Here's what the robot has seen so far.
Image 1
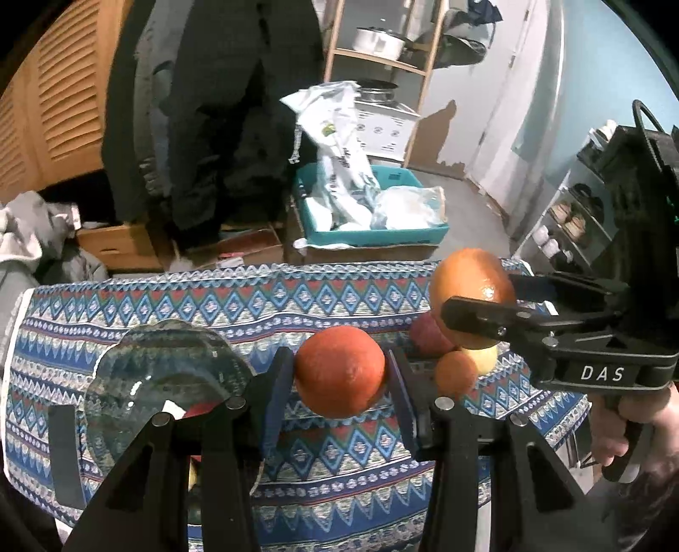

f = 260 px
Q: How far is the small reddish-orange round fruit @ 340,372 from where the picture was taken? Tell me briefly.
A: Looks like 4.1 inches.
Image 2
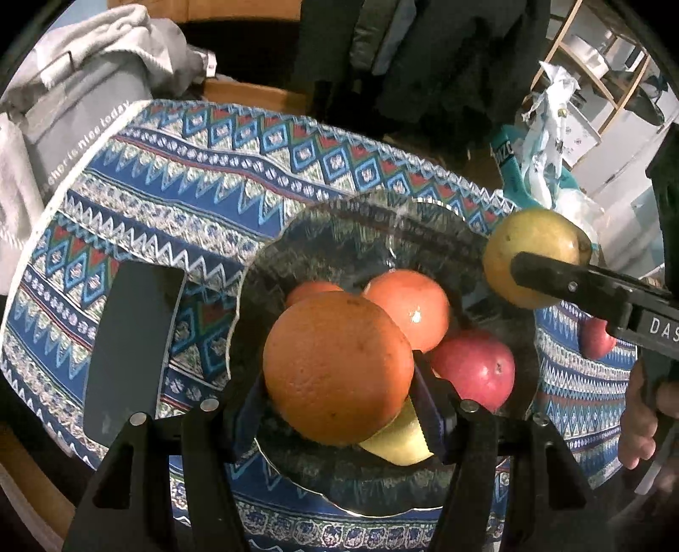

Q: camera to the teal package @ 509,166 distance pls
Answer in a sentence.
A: I'd say 15.7 inches.
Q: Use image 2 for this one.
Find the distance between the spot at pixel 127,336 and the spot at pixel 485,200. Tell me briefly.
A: Around 15.9 inches, point to point.
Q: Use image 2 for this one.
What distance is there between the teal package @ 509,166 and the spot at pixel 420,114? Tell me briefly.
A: Around 8.2 inches.
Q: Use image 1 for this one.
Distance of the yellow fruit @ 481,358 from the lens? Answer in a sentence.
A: It's about 12.6 inches away.
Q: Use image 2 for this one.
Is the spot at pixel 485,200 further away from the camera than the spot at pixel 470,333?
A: yes
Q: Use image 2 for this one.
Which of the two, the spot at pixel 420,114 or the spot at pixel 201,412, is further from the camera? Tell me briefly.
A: the spot at pixel 420,114
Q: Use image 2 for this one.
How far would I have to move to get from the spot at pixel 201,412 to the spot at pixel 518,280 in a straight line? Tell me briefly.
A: roughly 6.3 inches
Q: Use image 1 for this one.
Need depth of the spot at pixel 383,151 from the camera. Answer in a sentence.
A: It's roughly 27.6 inches from the lens.
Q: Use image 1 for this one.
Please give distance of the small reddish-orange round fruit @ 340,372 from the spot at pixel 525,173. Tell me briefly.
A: Around 72.9 inches.
